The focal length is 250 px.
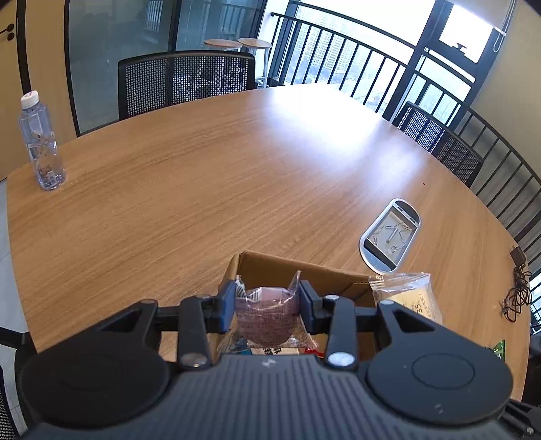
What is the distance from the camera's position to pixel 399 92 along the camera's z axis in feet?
4.602

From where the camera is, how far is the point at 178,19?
4.120 ft

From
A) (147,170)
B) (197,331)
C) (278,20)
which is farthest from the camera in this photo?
(278,20)

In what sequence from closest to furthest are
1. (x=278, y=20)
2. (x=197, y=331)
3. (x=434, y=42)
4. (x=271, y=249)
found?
(x=197, y=331)
(x=271, y=249)
(x=434, y=42)
(x=278, y=20)

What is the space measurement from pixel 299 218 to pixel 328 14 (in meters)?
2.178

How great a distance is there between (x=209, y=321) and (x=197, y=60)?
79.3 cm

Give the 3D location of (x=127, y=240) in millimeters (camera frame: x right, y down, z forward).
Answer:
(-191, 18, 307)

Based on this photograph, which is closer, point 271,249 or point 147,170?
point 271,249

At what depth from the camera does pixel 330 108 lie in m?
0.759

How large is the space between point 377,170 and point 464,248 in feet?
1.007

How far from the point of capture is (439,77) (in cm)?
122.6

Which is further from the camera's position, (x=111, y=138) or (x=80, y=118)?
(x=80, y=118)

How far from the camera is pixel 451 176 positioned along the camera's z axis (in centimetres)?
72.7

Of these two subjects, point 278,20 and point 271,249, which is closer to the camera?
point 271,249

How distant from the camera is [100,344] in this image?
57 mm

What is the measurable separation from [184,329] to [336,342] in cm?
4.9

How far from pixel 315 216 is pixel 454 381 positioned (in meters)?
0.387

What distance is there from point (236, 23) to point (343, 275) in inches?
91.07

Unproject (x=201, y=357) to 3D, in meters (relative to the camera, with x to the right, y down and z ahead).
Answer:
(-0.018, 0.036, 0.061)

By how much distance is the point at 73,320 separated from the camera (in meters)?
0.219

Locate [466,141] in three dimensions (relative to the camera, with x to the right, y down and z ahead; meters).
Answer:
(1.277, -0.549, 1.173)

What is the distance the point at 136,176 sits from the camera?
38.1 cm

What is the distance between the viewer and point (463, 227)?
0.544 m
